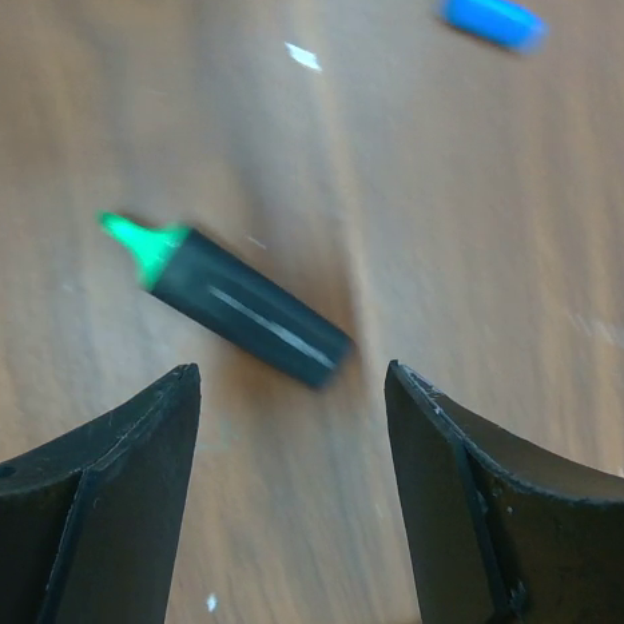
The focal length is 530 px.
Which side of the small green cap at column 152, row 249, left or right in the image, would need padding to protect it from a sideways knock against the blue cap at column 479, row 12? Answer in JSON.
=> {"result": "right"}
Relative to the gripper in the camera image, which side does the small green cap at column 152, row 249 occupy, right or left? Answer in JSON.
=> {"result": "left"}
